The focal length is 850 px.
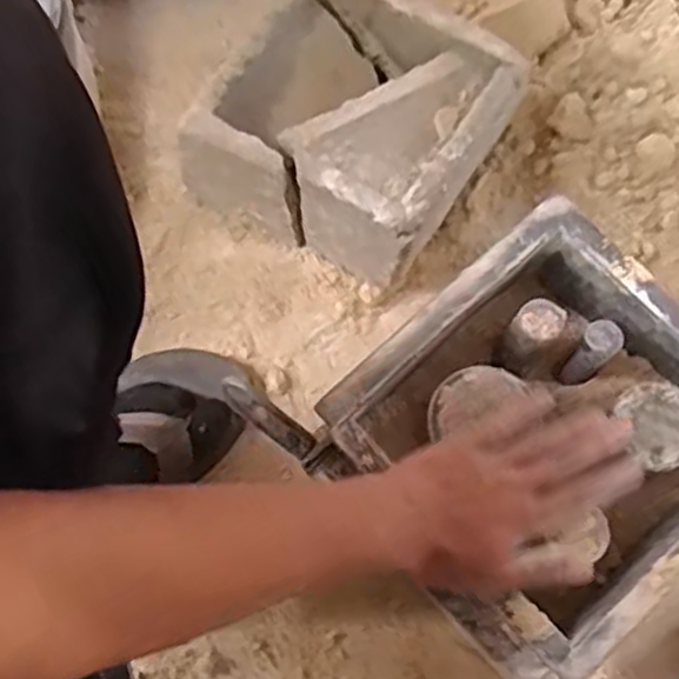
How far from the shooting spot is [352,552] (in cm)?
43.3

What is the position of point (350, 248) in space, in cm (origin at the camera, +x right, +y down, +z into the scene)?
(0.8, -7.2, 70.2)

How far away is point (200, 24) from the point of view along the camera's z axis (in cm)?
81.5

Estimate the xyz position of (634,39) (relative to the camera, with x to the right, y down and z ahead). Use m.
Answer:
(0.250, -0.253, 0.768)

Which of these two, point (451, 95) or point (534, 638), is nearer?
point (534, 638)

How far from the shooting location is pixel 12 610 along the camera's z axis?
0.894 ft

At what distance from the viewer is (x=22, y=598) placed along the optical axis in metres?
0.277

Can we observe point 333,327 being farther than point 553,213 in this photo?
Yes

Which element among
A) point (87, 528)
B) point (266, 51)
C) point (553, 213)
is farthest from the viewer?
point (266, 51)

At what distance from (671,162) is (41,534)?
649 millimetres

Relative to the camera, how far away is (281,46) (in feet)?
2.325

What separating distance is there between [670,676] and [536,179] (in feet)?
1.376

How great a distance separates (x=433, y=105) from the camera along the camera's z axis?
0.692 metres

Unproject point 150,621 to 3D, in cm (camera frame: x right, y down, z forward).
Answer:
(-7.5, 11.2, 32.7)

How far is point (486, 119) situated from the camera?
26.76 inches

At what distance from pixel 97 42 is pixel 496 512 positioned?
0.576m

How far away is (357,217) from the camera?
0.648m

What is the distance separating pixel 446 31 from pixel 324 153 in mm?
144

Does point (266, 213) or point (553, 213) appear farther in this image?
point (266, 213)

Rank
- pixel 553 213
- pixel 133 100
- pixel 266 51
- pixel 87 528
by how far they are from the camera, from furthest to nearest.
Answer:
pixel 133 100
pixel 266 51
pixel 553 213
pixel 87 528

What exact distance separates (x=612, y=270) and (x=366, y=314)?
19.9cm

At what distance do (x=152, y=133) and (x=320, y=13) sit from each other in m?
0.180

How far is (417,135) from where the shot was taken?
0.685 metres
